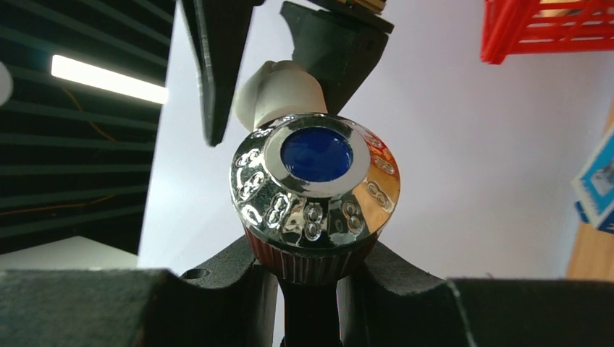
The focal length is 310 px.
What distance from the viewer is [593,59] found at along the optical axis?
0.546 metres

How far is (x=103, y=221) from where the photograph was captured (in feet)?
6.591

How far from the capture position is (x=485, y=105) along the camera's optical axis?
1.962 feet

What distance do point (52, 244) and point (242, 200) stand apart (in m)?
2.125

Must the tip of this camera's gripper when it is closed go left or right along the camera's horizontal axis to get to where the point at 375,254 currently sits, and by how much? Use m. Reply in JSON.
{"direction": "right", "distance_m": 0.020}

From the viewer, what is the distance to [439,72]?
0.620m

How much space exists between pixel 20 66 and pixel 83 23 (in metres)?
0.359

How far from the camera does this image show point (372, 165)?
7.4 cm

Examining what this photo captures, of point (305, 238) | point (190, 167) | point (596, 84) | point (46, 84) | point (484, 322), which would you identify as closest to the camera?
point (484, 322)

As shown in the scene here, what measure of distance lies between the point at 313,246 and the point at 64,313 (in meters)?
0.043

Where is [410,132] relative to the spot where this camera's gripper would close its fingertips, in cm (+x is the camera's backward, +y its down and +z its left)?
(-48.9, -10.7, -20.2)

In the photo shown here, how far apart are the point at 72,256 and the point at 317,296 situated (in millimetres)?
1904

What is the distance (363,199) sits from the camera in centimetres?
7.0

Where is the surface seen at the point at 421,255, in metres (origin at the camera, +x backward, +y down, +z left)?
(-0.640, 0.162, -0.222)

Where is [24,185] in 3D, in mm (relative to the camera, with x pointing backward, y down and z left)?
(-1563, 45, 1452)

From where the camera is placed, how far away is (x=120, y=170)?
2085 mm

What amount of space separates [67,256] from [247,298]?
192.3 cm

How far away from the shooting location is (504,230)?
1.950 ft

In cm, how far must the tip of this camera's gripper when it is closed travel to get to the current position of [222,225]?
66.4

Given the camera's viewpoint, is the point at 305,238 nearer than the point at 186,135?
Yes

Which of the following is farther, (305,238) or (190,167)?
(190,167)

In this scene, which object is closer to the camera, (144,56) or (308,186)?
(308,186)

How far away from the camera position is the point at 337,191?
0.069 metres

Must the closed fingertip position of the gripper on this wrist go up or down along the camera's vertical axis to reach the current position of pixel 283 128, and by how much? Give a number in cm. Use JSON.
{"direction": "up", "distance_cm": 3.0}

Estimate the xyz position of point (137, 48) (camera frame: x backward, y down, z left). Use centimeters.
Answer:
(-184.7, -76.2, 104.0)

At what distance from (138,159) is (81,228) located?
0.575m

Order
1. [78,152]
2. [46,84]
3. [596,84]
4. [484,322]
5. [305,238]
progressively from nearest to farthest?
[484,322] → [305,238] → [596,84] → [46,84] → [78,152]
